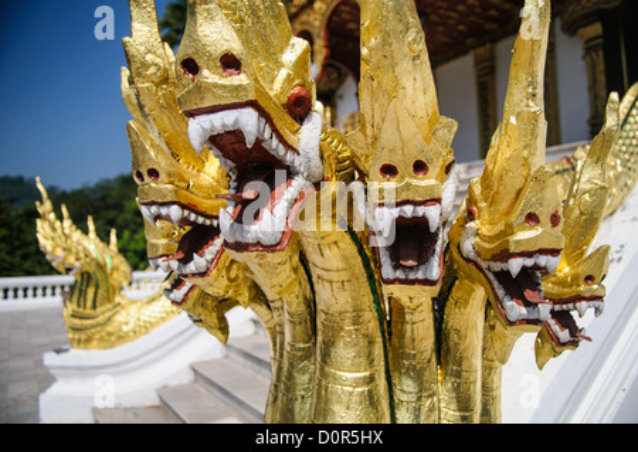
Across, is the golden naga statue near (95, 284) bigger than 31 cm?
Yes

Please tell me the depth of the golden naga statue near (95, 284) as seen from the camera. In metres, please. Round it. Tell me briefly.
Along the camera's viewing axis, the golden naga statue near (95, 284) is 4.13 m out.

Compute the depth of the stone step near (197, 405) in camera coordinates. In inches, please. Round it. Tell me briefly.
From where the picture was taken, the stone step near (197, 405) is about 139 in away.

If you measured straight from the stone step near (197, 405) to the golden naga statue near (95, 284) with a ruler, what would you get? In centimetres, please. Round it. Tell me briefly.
The stone step near (197, 405) and the golden naga statue near (95, 284) are 116 cm apart.

